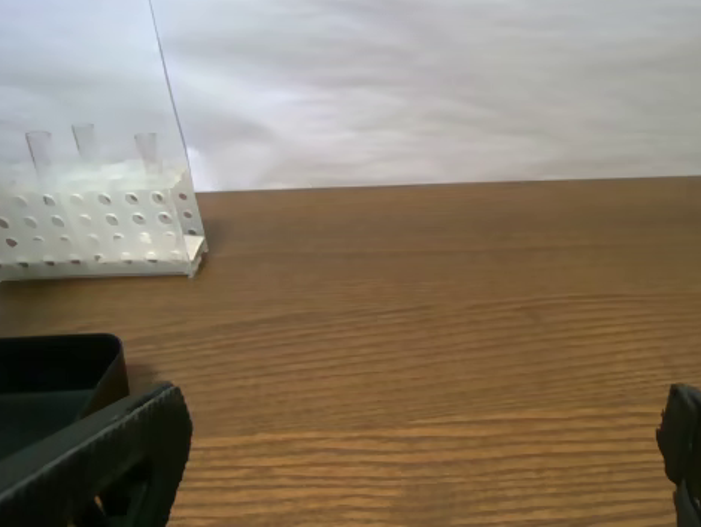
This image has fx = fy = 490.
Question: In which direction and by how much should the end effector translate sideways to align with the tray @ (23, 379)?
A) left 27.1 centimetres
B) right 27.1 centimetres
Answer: A)

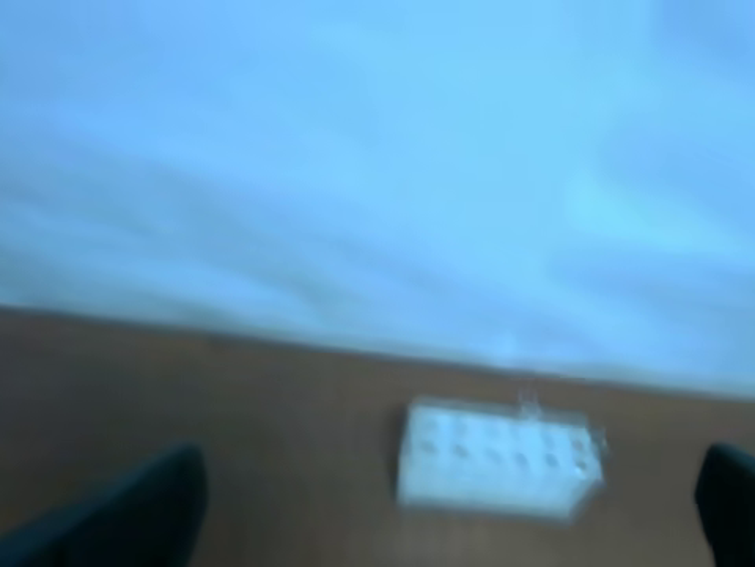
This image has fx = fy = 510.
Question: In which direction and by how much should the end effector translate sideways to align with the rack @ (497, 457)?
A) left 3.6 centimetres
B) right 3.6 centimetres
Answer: B)

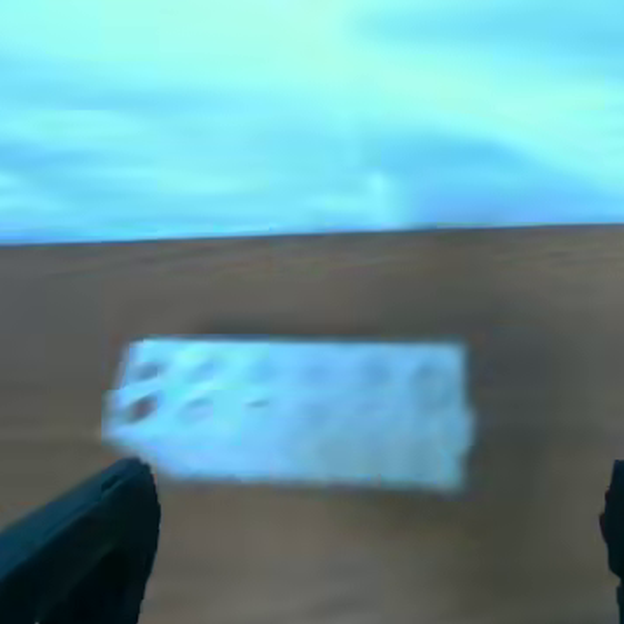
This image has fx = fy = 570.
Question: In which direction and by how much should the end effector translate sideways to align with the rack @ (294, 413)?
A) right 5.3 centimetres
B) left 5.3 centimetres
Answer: B)

